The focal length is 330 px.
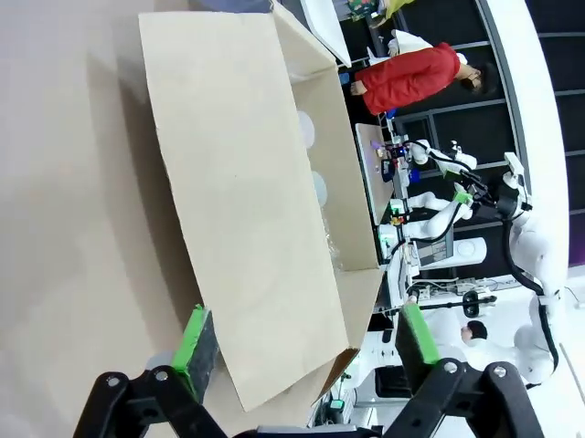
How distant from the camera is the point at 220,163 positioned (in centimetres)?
24.1

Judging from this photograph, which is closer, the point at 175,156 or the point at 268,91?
the point at 175,156

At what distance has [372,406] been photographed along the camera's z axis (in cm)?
115.8

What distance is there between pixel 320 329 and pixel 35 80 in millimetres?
305

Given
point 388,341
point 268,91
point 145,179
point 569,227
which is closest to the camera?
point 145,179

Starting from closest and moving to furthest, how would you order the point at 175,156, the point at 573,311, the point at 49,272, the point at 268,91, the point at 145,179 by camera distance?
the point at 49,272, the point at 175,156, the point at 145,179, the point at 268,91, the point at 573,311

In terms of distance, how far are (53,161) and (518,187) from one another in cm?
80.2

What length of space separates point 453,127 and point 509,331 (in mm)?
2769

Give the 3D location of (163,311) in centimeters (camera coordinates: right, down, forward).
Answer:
(-10.0, 6.8, 23.8)

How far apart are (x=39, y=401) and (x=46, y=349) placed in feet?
0.107

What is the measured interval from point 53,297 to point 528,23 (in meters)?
5.042

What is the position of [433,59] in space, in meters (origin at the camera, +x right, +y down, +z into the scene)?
(0.854, -0.993, 1.705)

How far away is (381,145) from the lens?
2574 mm

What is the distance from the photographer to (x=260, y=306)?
25.9cm

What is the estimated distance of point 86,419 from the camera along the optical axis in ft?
0.227

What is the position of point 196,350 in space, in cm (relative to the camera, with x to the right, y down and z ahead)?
(-3.5, 4.6, 11.1)

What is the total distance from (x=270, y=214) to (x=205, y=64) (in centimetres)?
13.2

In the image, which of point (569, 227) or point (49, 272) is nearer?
point (49, 272)

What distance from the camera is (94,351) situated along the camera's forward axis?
0.175m

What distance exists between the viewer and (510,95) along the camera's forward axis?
343.6 cm

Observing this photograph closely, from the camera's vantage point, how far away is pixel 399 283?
7.364 feet

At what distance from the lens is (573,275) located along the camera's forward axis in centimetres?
365.2

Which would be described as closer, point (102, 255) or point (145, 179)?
point (102, 255)
